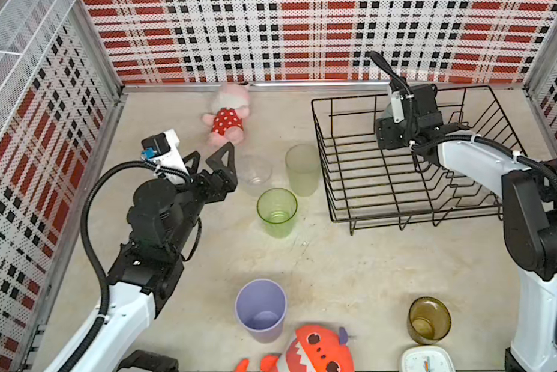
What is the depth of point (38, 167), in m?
0.934
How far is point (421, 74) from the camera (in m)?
1.275
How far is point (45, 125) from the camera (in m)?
0.956
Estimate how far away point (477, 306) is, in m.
0.857
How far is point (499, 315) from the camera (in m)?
0.849
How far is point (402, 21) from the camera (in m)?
1.150
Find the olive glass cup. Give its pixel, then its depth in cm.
(428, 321), 83.4 cm
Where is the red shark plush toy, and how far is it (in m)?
(319, 360), 0.709 m
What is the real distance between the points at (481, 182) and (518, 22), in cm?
65.9
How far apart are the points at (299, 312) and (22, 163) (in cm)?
62.2
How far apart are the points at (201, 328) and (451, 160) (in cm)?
55.5
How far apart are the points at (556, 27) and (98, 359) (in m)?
1.175
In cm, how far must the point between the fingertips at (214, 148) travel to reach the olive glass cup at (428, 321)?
51.8
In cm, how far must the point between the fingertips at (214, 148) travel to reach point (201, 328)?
34.8
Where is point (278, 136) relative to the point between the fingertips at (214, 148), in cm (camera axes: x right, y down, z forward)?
9.2, -1.5, 34.7
